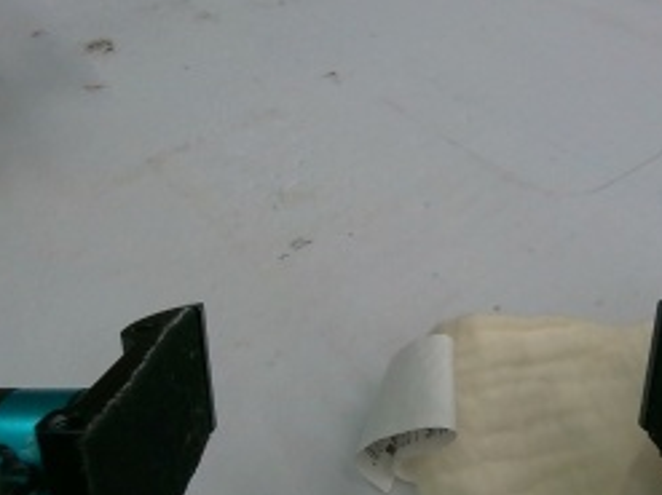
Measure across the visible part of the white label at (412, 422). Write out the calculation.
Real size ≈ 5.1 cm
Opposite edges: (385, 490), (447, 336)
Size in the image = √((447 - 385)² + (490 - 336)²) = 166 px
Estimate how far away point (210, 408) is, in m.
0.100
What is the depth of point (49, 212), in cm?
25.6
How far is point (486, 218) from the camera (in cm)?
24.5
